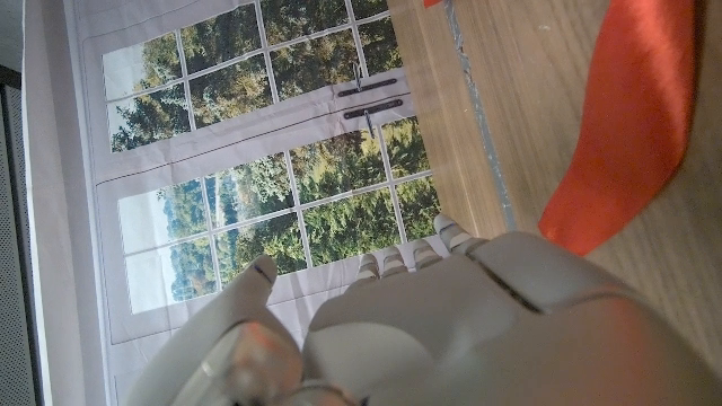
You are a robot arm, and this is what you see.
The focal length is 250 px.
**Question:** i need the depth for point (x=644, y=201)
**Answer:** 0.111 m.

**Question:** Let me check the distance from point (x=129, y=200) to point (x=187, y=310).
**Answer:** 0.264 m.

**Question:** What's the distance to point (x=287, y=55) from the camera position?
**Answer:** 0.549 m.

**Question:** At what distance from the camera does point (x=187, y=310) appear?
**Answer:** 0.526 m.

